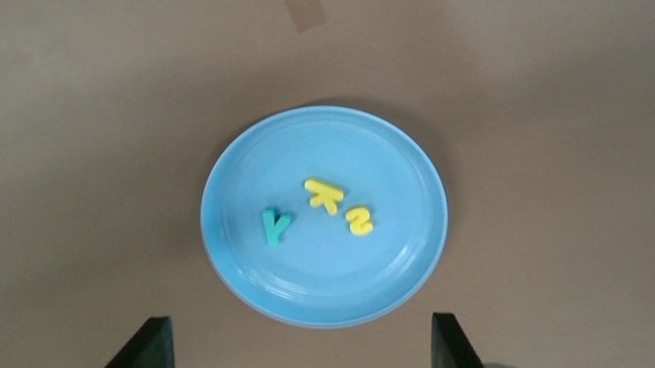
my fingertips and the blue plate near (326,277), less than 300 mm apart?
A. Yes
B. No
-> A. Yes
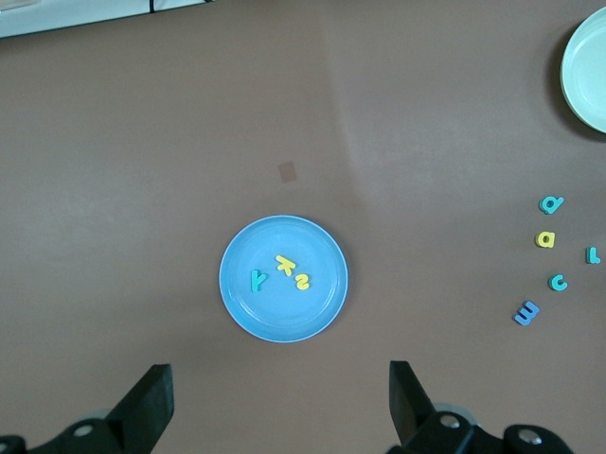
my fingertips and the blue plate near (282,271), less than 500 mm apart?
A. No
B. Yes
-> B. Yes
